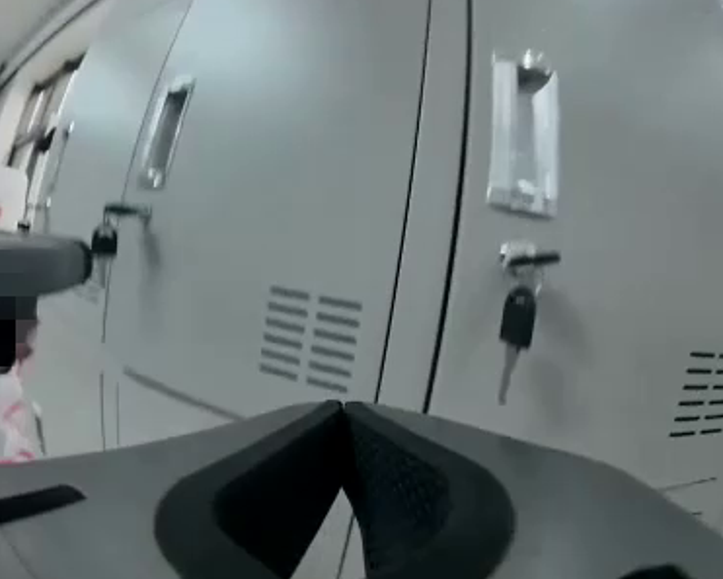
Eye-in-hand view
Point to a door, then give the depth in centimetres. (Use "not visible" if it's out of view.)
Answer: (607, 240), 15 cm
Would you say the surface at (322, 133) sits under 9 cm away from the camera? Yes or no?
Answer: no
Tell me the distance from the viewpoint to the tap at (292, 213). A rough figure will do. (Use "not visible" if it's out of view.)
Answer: not visible
